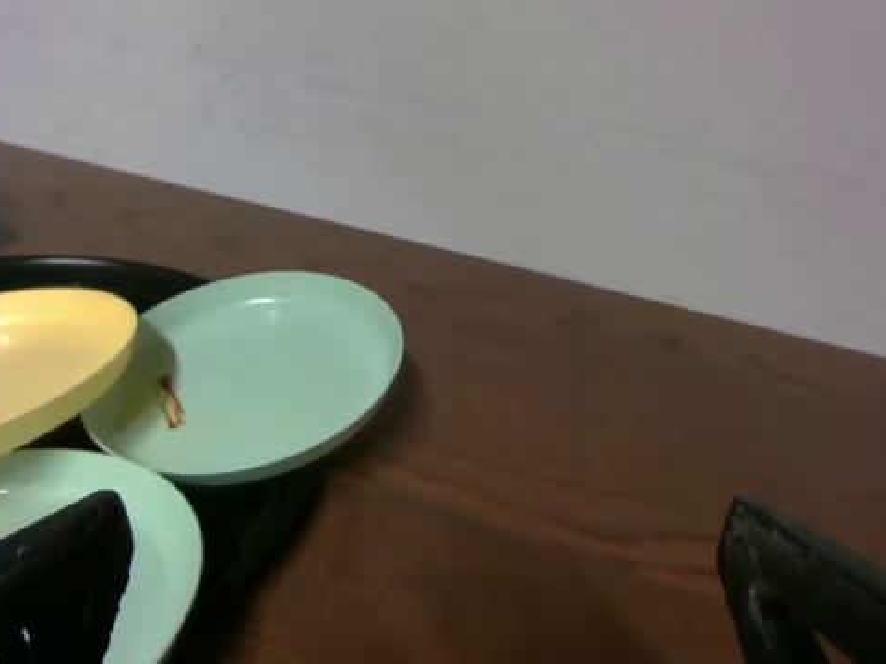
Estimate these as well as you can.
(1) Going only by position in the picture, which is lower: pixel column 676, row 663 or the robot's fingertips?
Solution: Pixel column 676, row 663.
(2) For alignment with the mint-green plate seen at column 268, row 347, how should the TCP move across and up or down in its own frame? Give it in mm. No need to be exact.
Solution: 98 left, 101 down
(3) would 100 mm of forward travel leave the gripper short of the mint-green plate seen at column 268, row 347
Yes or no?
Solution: Yes.
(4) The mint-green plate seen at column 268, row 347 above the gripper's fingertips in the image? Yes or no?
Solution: Yes.
